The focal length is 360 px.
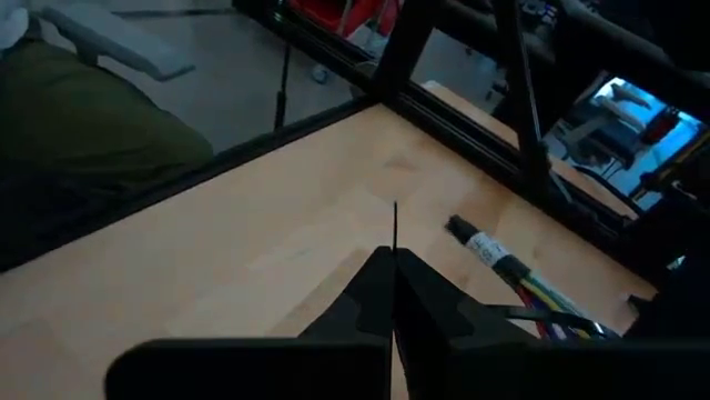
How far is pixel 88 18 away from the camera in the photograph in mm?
613

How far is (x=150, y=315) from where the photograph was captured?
190mm

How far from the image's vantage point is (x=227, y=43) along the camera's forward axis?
2.009 metres

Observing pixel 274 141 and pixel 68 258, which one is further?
pixel 274 141

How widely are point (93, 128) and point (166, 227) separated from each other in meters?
0.370

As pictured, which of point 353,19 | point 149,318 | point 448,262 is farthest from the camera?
point 353,19

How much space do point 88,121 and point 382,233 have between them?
45.9cm

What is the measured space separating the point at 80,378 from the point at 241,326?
0.244 feet

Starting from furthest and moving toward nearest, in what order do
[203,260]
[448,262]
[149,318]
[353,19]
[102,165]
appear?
[353,19]
[102,165]
[448,262]
[203,260]
[149,318]

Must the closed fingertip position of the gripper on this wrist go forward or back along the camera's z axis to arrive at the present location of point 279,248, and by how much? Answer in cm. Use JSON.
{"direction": "forward", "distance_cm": 14.1}

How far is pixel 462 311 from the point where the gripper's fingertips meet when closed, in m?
0.045

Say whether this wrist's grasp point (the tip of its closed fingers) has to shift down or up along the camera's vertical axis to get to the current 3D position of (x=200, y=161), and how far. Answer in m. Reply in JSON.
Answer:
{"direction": "up", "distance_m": 0.051}

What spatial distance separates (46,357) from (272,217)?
0.478ft

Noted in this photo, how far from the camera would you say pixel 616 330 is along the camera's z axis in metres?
0.310

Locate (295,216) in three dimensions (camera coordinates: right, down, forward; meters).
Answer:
(-0.049, 0.011, 0.277)

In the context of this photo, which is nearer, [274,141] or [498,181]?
[274,141]

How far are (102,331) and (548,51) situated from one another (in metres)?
0.814

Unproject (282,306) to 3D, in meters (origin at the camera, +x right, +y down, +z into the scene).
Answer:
(-0.047, 0.064, 0.221)

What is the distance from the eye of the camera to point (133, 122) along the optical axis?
51.8 centimetres

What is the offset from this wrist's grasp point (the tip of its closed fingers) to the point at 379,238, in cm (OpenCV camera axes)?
(0.7, 1.1, 18.2)

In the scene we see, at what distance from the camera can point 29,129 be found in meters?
0.450

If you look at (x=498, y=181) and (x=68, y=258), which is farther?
(x=498, y=181)

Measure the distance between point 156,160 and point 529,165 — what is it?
1.627 feet

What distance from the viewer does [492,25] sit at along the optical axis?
681 millimetres

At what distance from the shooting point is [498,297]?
11.46 inches

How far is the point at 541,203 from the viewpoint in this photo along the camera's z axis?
0.411 metres

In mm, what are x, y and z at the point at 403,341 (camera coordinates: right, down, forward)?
(11, 33, 84)
